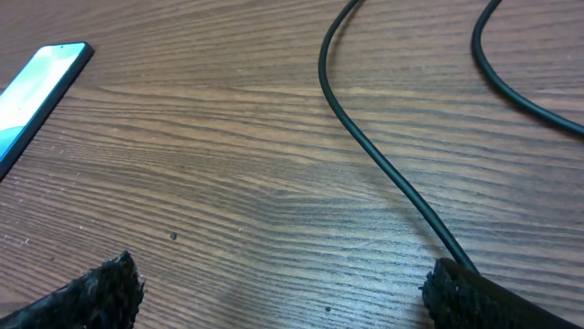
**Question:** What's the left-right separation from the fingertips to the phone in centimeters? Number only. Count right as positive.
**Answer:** -24

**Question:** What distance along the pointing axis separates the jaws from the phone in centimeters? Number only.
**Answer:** 20

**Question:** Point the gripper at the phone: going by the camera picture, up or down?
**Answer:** up

